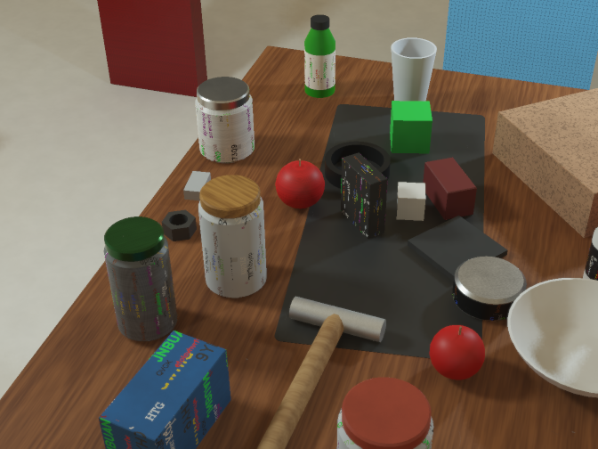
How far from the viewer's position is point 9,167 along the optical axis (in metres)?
2.685

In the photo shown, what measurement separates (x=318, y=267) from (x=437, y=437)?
0.293 metres

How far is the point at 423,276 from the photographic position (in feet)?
3.594

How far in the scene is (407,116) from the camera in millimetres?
1291

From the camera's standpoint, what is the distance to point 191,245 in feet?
3.775

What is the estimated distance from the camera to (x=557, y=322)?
1016mm

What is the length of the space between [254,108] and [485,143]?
14.65 inches

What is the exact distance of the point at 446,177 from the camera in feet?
3.883

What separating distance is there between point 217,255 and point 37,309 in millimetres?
1296

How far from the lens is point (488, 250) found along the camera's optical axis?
3.674ft

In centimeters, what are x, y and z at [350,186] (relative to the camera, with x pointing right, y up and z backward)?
(6.7, 5.0, -115.4)

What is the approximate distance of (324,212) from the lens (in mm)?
1203

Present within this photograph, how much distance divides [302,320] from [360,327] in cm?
7.2

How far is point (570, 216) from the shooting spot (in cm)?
116.6

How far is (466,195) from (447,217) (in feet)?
0.133

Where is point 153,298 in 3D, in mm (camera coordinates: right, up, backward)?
(-160, -82, -972)

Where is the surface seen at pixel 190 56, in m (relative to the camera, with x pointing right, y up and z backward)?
(-0.356, 0.553, -2.911)

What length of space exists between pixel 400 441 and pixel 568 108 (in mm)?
702
